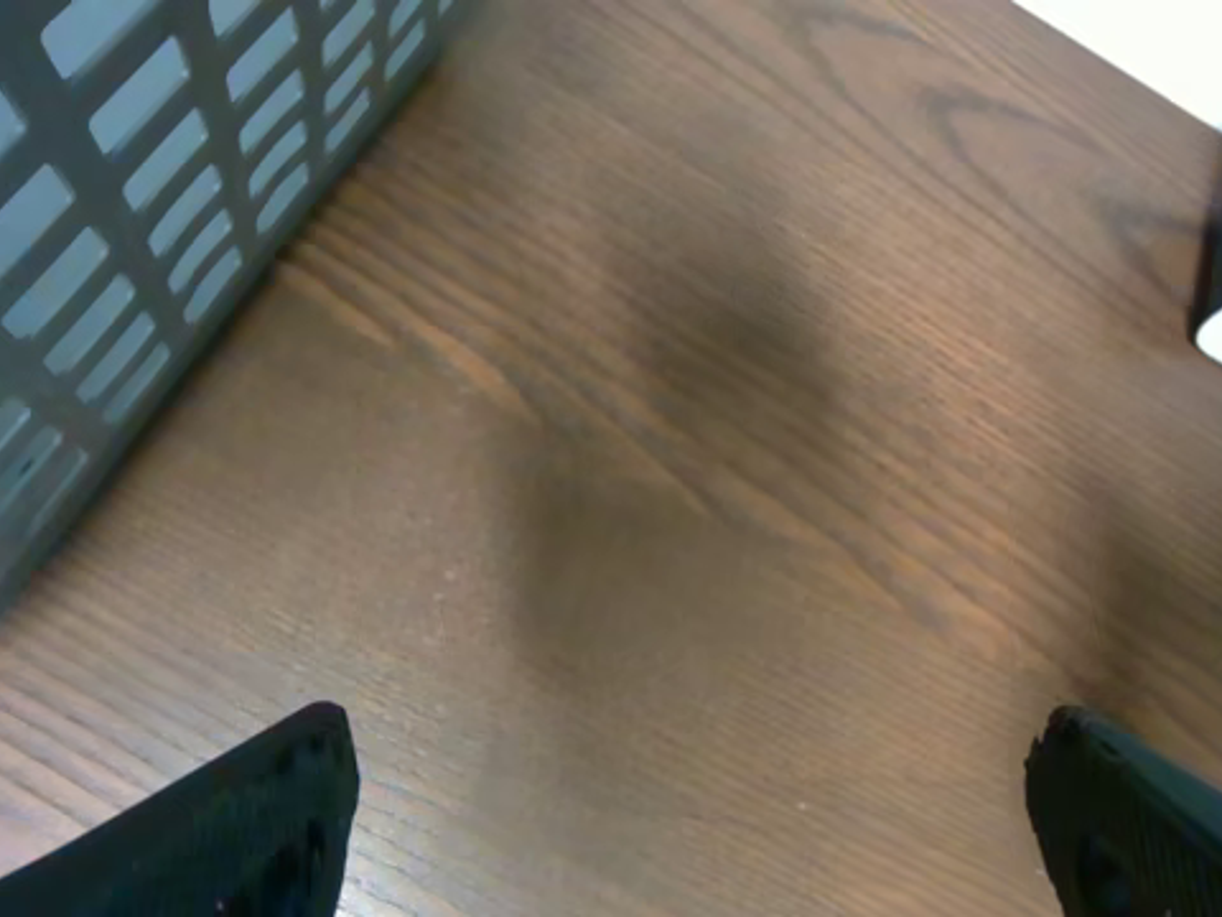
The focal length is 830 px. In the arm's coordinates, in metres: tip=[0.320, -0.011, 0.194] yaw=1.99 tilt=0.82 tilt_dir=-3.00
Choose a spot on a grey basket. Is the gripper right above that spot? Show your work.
Grey basket: at (113, 138)
Going straight down, the gripper lands at: (510, 741)
Error right in the picture ≈ -0.101 m
Error up in the picture ≈ 0.113 m
Picture right, in the arm's axes = (cos(yaw), sin(yaw)) = (cos(1.99), sin(1.99)) = (-0.407, 0.913)
Picture up, in the arm's axes = (-sin(yaw), cos(yaw)) = (-0.913, -0.407)
Move = error right × picture right + error up × picture up = -0.101 × (-0.407, 0.913) + 0.113 × (-0.913, -0.407) = (-0.062, -0.138) m
Goal = tip + move = (0.320, -0.011) + (-0.062, -0.138) = (0.258, -0.149) m
Distance to move = √((-0.062)² + (-0.138)²) = 0.151 m
Lined up (within 0.02 m)? 0.151 ≥ 0.02, so no
